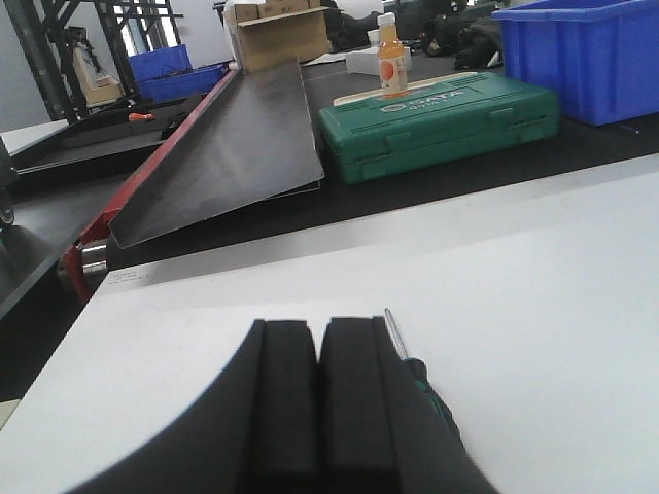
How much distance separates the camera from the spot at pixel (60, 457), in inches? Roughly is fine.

around 17 in

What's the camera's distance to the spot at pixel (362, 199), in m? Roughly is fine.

around 0.77 m

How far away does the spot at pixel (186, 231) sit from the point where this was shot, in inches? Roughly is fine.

around 32 in

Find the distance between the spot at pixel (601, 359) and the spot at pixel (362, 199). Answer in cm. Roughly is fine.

around 43 cm

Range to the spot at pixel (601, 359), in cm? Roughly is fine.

around 40 cm

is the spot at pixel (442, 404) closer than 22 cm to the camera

no

